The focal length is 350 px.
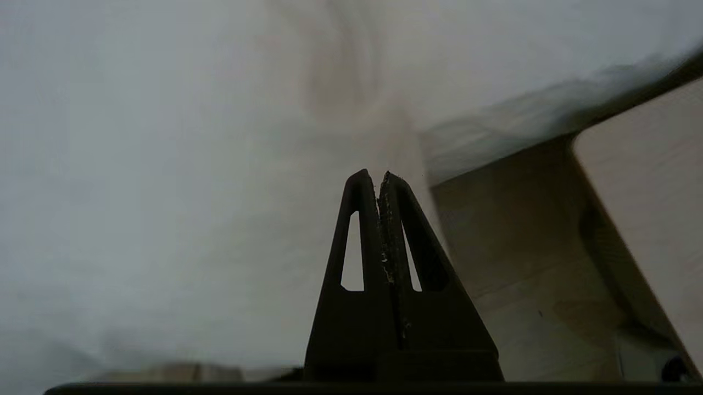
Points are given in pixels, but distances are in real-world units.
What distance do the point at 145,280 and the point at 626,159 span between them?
41.3 cm

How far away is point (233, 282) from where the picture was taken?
10.81 inches

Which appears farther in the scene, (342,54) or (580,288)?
(580,288)

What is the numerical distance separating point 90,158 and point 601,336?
0.906 metres

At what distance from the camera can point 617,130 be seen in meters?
0.314

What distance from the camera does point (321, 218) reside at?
0.254 m

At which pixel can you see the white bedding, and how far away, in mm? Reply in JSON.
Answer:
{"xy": [165, 192], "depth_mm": 260}

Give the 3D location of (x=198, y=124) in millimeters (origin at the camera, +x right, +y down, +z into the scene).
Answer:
(-109, -50, 249)

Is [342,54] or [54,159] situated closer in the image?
[342,54]

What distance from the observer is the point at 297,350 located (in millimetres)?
325

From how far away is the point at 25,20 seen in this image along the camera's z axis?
0.945 ft

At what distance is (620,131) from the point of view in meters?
0.313

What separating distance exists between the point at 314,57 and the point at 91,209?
20.4 centimetres

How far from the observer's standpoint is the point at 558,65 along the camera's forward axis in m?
0.289

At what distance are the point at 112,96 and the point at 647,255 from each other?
17.37 inches

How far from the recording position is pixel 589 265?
2.469 feet

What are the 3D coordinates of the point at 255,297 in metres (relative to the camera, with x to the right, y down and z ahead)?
(-0.078, 0.079, 0.281)

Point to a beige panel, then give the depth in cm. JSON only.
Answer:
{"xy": [648, 181], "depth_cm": 30.3}
